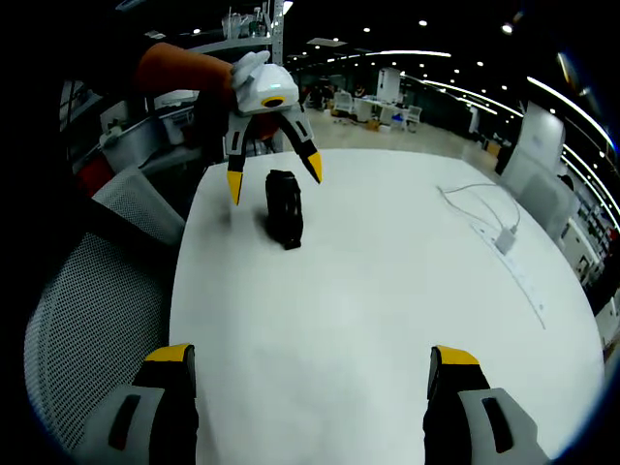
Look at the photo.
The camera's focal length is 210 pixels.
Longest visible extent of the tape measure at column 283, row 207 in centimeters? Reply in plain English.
Physically, the tape measure at column 283, row 207 is about 11.4 cm in length.
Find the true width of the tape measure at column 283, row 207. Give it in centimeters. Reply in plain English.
The tape measure at column 283, row 207 has a width of 4.9 cm.
